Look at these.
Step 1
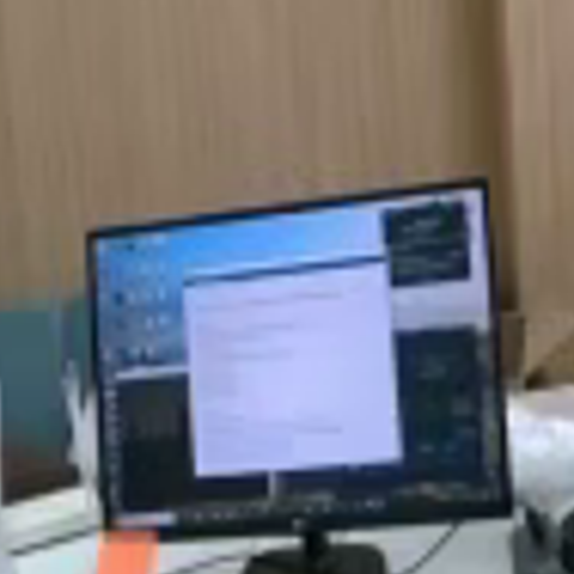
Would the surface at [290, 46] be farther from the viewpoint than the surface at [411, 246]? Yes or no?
yes

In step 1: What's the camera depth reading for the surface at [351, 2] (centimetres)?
274 centimetres

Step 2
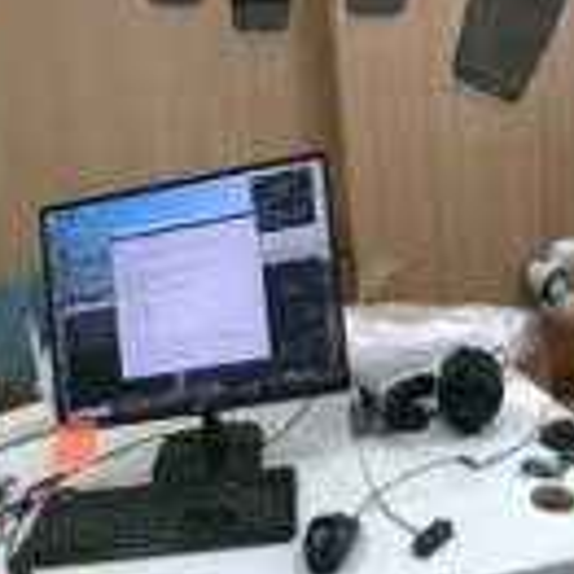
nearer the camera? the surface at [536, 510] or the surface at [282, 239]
the surface at [536, 510]

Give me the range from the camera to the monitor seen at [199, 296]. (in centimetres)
108 centimetres

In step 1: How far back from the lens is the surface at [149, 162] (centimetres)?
283 centimetres

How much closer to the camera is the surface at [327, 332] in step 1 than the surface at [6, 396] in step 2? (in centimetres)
141 centimetres

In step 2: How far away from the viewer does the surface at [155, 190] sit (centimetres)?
108 centimetres

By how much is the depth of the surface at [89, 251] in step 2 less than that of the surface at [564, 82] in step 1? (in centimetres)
146 centimetres

